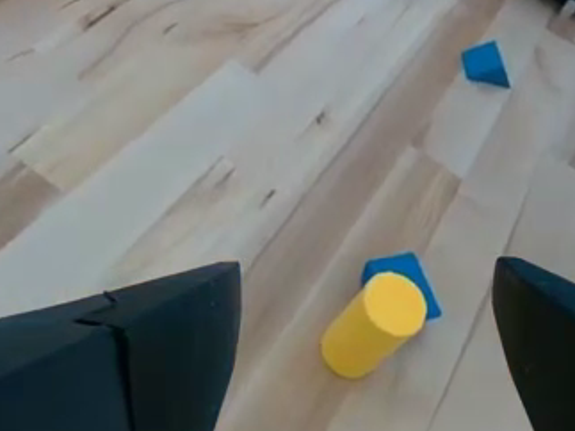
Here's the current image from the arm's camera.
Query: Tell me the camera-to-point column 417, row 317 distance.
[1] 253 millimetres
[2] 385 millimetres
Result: 1
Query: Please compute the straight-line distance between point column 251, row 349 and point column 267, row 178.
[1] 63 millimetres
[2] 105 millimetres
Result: 2
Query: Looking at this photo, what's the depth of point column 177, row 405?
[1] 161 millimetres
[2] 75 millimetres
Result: 2
